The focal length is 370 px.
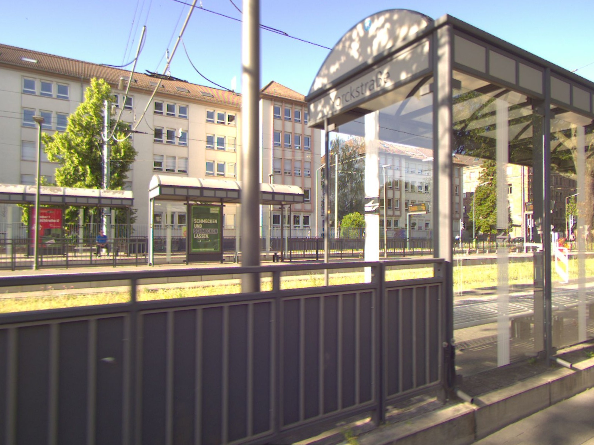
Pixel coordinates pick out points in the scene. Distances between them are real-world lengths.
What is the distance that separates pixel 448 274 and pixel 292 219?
165 feet

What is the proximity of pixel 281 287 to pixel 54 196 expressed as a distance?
11745 millimetres

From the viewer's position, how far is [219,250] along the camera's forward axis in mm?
14370

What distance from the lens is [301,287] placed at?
9.32 m

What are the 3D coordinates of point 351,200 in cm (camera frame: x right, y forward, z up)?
(814, 5565, 325)

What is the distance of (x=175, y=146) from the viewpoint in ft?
144

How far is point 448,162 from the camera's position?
2555mm

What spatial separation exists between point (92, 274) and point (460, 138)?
30.1 feet

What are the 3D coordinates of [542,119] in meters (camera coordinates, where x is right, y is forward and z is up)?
(2.18, 3.33, 0.88)

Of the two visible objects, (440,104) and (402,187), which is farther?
(402,187)

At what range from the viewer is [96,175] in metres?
31.8

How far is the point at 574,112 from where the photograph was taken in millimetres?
3820

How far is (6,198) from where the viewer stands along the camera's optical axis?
46.7ft

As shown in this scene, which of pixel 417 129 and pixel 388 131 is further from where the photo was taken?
pixel 388 131

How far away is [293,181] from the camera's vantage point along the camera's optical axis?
4599cm

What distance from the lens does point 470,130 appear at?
5.47 m

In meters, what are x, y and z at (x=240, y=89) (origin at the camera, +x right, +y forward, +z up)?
(-0.30, 1.92, 0.68)

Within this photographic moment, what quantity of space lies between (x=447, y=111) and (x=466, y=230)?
7012 centimetres

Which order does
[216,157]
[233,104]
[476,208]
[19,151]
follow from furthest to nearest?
[476,208]
[216,157]
[19,151]
[233,104]

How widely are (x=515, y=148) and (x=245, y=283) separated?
7.31m

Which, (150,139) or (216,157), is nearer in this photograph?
(150,139)

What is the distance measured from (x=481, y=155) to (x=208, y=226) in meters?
10.6

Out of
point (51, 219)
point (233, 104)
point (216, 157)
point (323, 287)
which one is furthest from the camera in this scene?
point (216, 157)
